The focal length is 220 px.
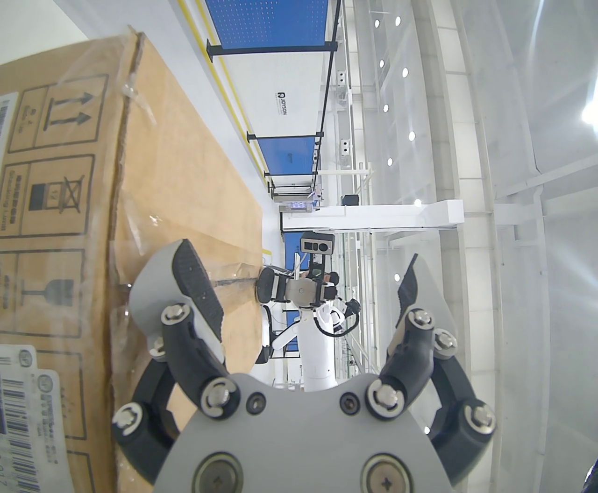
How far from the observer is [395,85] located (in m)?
6.860

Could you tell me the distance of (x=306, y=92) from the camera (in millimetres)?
2451

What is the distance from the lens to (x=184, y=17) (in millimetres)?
1520

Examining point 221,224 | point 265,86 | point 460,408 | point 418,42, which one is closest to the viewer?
point 460,408

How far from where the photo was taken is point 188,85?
165.6 cm

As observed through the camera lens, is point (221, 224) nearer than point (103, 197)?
No

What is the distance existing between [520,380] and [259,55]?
708.0 cm

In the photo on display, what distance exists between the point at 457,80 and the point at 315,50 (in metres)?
6.580

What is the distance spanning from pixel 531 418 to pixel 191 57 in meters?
7.252

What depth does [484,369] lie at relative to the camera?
5100 mm

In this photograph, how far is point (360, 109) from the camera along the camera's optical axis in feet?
24.127

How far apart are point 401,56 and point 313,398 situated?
9.326 metres

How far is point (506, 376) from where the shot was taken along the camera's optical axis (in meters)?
4.646

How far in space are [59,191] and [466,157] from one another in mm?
7849

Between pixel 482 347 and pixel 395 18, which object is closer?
pixel 482 347

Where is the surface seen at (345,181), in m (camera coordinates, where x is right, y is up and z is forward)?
(1.405, 2.204, 7.526)

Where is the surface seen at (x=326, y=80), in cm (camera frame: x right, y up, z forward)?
(22.9, 173.1, 225.9)

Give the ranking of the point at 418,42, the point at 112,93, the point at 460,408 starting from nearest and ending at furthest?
the point at 460,408 < the point at 112,93 < the point at 418,42

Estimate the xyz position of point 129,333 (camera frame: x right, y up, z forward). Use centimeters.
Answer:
(-7.2, -3.6, 8.9)

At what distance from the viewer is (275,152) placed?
12.570 ft

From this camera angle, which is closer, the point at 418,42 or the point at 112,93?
the point at 112,93

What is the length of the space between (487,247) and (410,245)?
7.659 feet

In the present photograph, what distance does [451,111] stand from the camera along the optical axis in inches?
236.75
